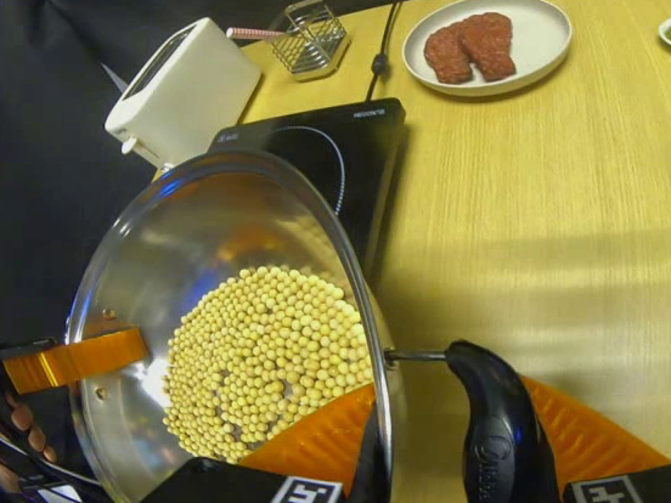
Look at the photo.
**In this picture, how far from the camera is point (314, 310), in centimeters?**
21.1 cm

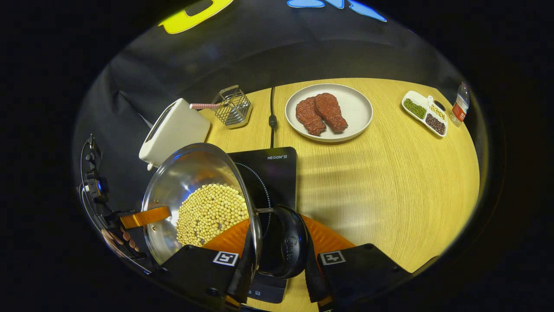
**In this picture, how far from the camera is point (363, 204), in centimeters?**
19.4 cm

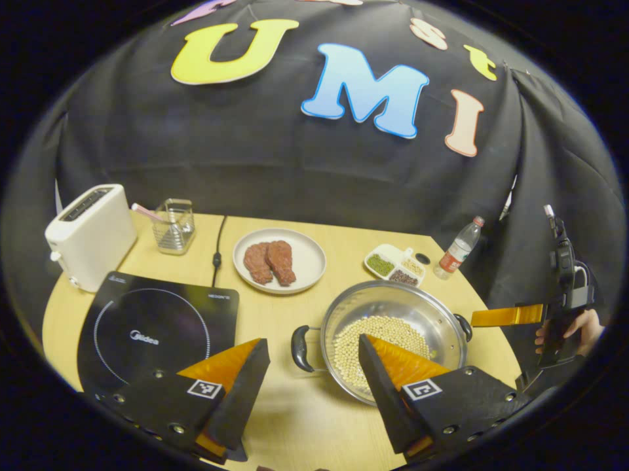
**In this picture, how far from the camera is point (291, 371), in centimeters?**
27.4 cm

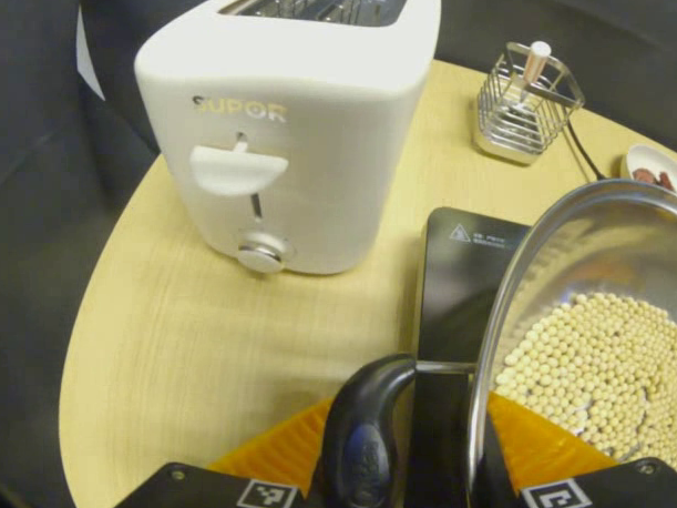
**In this picture, how far from the camera is point (316, 459), in centimeters?**
8.9 cm

